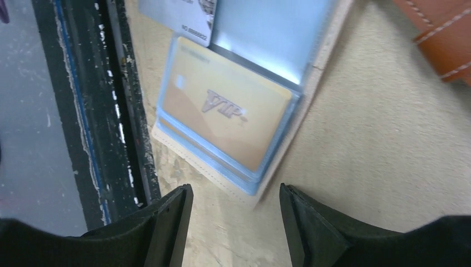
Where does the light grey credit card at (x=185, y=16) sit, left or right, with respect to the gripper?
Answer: From what I can see, left.
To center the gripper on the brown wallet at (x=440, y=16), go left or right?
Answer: I'd say right.
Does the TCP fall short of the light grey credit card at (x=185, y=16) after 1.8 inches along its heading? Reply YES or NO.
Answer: YES.
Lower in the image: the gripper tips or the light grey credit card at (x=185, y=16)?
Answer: The gripper tips are lower in the image.
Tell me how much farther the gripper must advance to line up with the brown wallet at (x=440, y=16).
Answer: 6 millimetres forward.
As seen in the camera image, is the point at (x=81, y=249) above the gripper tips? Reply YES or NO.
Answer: NO.
